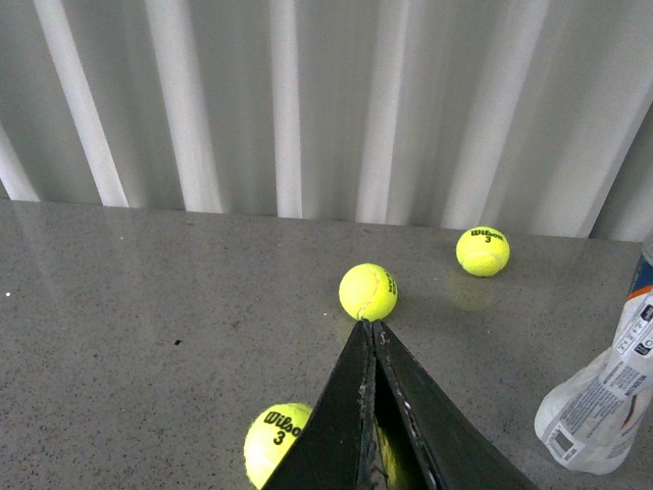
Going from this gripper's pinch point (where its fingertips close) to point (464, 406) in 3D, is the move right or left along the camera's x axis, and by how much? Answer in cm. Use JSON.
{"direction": "right", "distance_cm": 12.5}

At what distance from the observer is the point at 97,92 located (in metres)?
0.559

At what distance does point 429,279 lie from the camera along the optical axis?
0.563 m

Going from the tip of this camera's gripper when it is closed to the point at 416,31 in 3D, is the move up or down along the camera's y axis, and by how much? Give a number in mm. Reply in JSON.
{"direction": "up", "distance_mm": 293}

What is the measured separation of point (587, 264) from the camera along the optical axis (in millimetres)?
619

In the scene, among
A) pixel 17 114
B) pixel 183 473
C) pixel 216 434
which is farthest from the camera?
pixel 17 114

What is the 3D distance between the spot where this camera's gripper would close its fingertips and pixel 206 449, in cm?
30.3

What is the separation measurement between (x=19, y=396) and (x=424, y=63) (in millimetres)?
585

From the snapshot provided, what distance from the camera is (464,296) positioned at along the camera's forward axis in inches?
21.07

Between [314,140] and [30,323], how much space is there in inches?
16.78

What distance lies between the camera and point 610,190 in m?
0.653

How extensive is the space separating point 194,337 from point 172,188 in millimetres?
336

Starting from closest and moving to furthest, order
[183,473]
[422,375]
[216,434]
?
[422,375]
[183,473]
[216,434]

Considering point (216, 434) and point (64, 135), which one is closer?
point (216, 434)

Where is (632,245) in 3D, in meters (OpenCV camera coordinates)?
(0.513, -0.009, 0.676)

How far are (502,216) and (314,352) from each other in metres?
0.428

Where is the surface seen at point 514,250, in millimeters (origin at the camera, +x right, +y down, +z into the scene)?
(298, -1, 641)

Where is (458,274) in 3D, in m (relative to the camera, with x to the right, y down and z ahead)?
(0.188, 0.033, 0.577)

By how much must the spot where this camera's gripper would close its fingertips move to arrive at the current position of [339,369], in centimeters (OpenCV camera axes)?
(-0.6, 0.2, -2.2)

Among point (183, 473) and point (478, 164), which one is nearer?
point (183, 473)

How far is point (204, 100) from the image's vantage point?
0.569m

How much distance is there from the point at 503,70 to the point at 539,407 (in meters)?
0.417

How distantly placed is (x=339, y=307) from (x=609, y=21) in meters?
0.494

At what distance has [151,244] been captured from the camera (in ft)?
1.949

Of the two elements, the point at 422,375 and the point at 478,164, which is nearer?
the point at 422,375

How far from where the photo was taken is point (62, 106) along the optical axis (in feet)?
1.982

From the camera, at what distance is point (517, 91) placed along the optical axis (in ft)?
1.776
